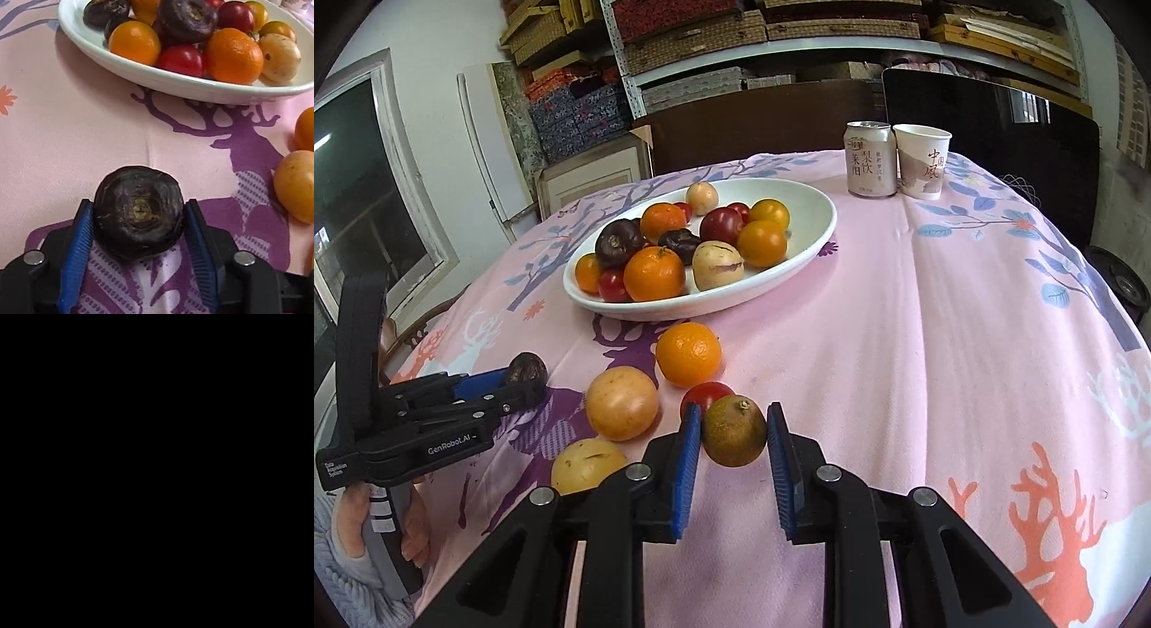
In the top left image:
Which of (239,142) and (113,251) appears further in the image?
(239,142)

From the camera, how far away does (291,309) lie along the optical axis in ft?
0.230

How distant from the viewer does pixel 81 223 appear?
101 millimetres

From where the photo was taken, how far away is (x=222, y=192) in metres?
0.149

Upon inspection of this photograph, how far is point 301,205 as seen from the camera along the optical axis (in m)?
0.129

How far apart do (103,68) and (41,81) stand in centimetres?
4.8

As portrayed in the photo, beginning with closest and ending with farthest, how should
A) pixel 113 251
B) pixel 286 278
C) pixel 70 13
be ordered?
pixel 286 278 → pixel 113 251 → pixel 70 13

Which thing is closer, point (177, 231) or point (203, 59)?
point (177, 231)

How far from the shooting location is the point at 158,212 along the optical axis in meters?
0.111

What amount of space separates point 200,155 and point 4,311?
13.2cm

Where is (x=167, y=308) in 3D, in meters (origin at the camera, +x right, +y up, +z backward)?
(0.006, -0.068, -0.109)

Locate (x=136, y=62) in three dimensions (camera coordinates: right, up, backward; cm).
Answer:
(-1.1, 5.4, -14.8)

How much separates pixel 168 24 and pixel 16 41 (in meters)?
0.151

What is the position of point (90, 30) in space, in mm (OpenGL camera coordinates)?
(-58, 112, -217)

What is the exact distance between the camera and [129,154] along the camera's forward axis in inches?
6.13

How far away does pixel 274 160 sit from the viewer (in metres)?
0.168

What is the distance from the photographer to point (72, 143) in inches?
6.08

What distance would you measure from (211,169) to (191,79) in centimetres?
5.3

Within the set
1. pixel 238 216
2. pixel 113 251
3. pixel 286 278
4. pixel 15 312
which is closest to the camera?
pixel 15 312

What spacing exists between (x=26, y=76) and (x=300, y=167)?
0.648 ft

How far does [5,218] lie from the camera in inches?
4.77

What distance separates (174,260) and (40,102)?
133 millimetres

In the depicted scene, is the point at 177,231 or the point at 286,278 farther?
the point at 177,231
